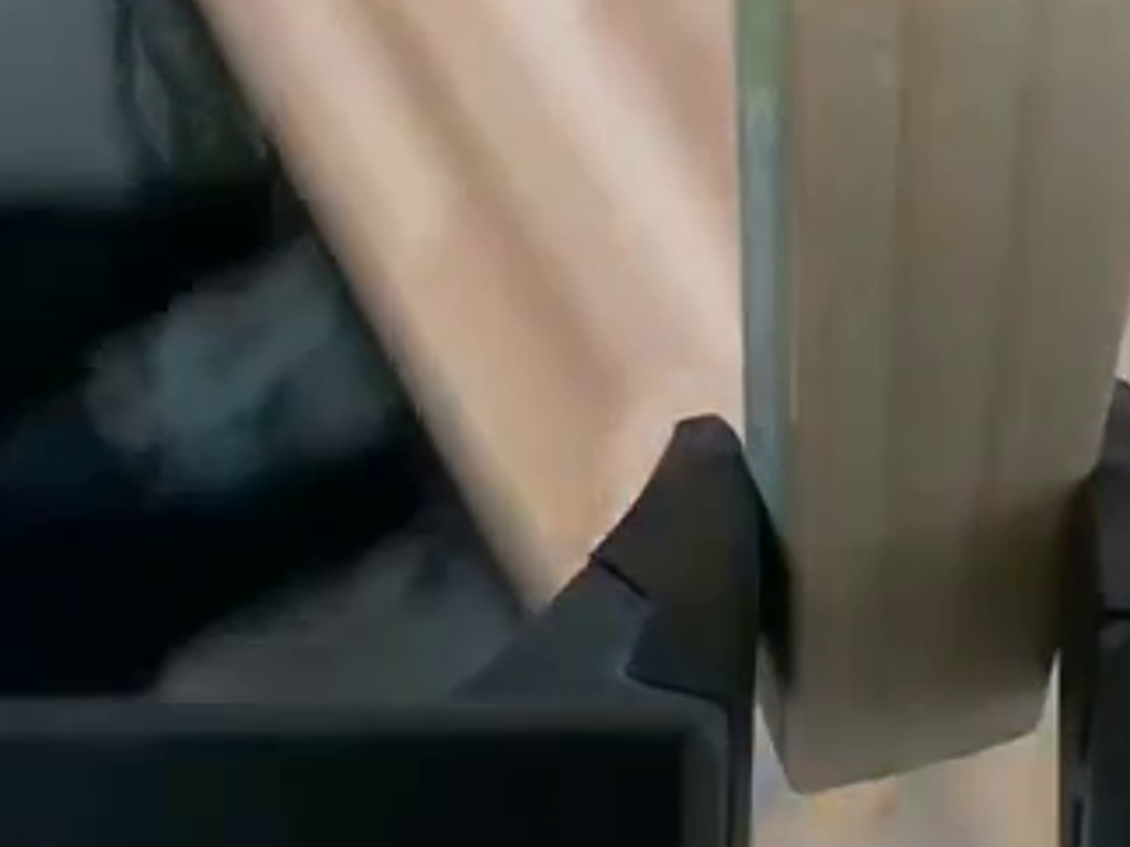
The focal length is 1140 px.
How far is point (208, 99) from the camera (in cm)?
46.0
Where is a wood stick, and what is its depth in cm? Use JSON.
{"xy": [963, 5], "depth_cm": 6.4}
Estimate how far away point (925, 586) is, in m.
0.087
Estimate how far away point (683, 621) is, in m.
0.066
